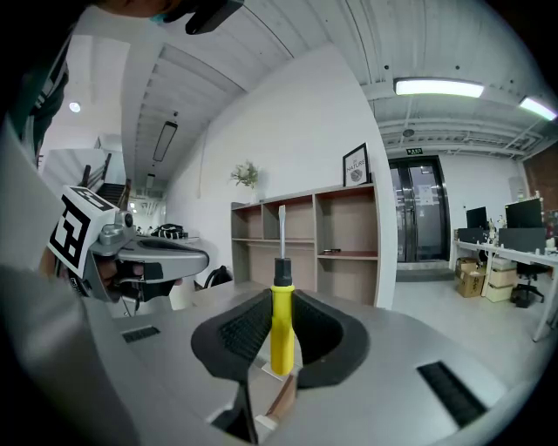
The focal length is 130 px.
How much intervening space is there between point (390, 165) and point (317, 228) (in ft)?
11.716

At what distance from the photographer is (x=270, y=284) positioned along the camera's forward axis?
902 millimetres

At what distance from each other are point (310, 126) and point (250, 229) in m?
0.867

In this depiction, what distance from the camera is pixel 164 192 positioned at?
12.305 ft

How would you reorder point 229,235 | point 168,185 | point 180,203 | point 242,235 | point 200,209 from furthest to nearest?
1. point 168,185
2. point 180,203
3. point 200,209
4. point 229,235
5. point 242,235

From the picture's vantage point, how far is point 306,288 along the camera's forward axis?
2.451 feet

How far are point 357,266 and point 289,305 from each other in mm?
631

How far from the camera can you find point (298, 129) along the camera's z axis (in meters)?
0.801

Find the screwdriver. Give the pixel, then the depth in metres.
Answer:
(281,327), 0.099 metres

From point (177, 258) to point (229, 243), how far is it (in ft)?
3.738

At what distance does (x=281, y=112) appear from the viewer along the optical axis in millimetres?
892

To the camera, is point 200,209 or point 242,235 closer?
point 242,235

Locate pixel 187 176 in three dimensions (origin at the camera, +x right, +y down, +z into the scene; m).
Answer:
(-1.800, -0.914, 2.133)

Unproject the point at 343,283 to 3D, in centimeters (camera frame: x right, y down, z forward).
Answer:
(32.9, 31.6, 62.2)

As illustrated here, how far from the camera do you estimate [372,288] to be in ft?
1.748

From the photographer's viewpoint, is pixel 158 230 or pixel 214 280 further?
pixel 158 230

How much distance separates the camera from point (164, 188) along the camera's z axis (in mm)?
3680

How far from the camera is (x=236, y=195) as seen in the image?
115.0cm
